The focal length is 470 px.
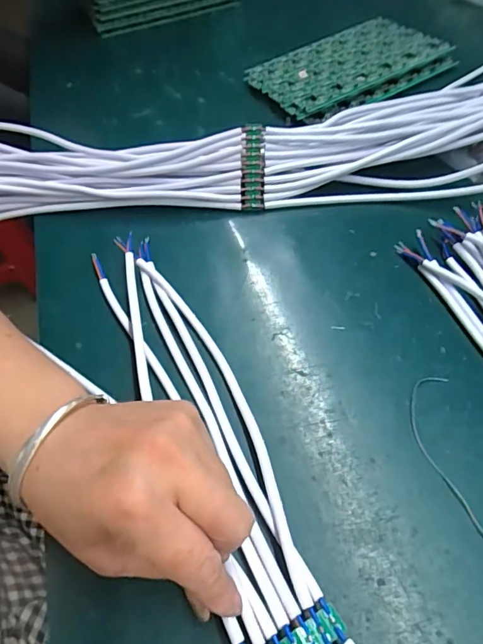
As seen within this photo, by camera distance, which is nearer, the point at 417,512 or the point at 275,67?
the point at 417,512

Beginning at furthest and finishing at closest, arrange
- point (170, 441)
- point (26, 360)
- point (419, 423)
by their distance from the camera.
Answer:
point (419, 423) → point (26, 360) → point (170, 441)

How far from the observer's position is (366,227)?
1.305 ft

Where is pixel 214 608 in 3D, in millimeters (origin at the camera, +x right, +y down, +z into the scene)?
(-12, 129, 209)

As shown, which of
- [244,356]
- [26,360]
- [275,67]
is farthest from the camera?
[275,67]

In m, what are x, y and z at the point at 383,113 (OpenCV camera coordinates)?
(0.133, -0.195, 0.436)

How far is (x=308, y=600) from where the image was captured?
0.23 m

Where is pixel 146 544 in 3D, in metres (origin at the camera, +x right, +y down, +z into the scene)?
(-0.038, 0.088, 0.184)

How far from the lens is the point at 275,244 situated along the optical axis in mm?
392

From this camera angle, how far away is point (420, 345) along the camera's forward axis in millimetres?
326

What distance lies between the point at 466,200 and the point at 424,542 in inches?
10.77

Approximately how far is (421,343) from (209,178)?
227 mm

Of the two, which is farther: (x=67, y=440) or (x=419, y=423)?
(x=419, y=423)

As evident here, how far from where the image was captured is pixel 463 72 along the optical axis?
1.736 feet

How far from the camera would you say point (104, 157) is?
1.366 feet

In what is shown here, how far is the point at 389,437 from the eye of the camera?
0.29 m

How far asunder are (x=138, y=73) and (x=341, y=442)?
1.769 feet

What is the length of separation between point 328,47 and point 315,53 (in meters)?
0.02

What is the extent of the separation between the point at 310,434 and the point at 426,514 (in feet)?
0.26

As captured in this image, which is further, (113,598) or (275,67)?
(275,67)

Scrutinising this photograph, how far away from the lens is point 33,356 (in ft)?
0.88

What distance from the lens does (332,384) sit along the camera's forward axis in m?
0.31
